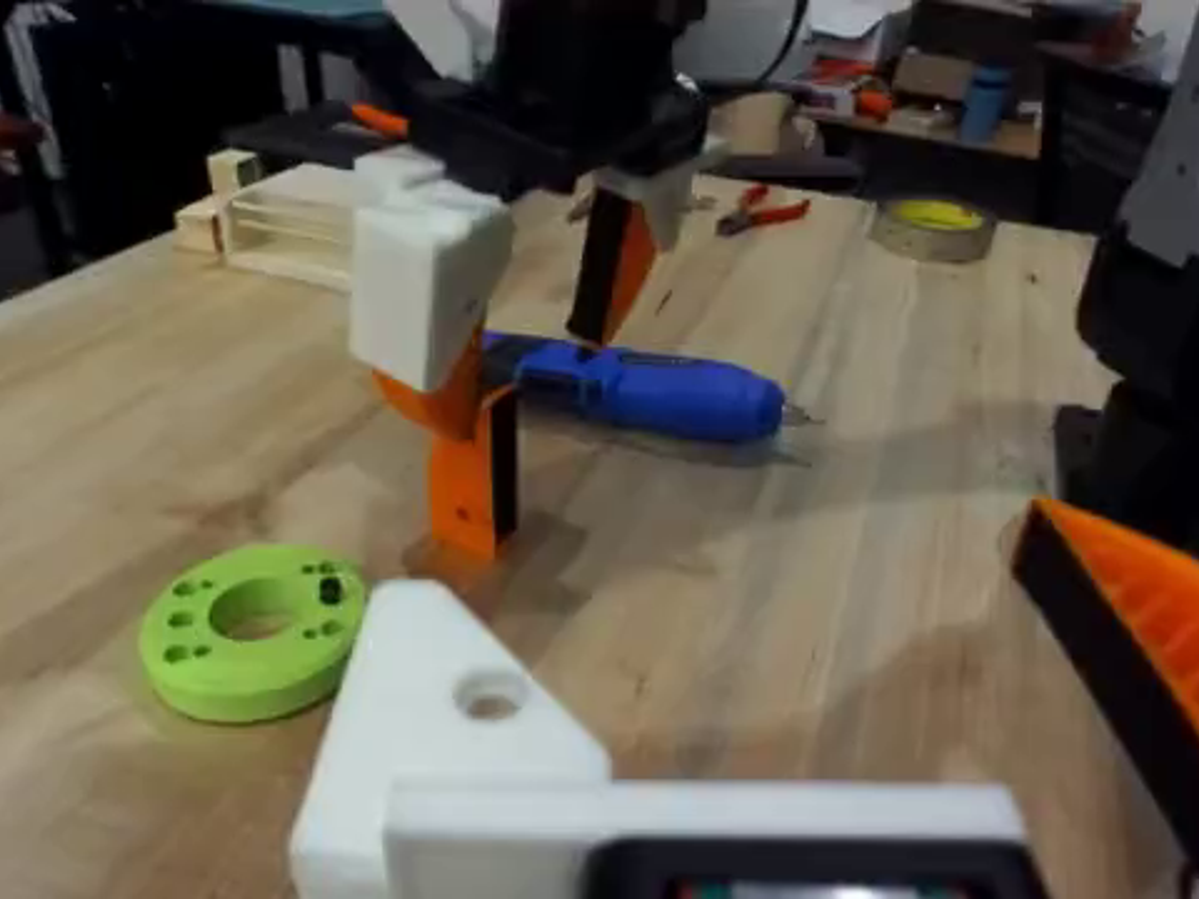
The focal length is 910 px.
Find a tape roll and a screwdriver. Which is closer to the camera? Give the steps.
Tape roll: pixel (937, 225), depth ≈ 79.5 cm
Screwdriver: pixel (625, 385), depth ≈ 51.3 cm
Compare the depths: 51.3 < 79.5
Closer to the camera: screwdriver
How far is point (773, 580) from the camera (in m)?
0.430
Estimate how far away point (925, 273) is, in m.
0.770
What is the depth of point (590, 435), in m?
0.530
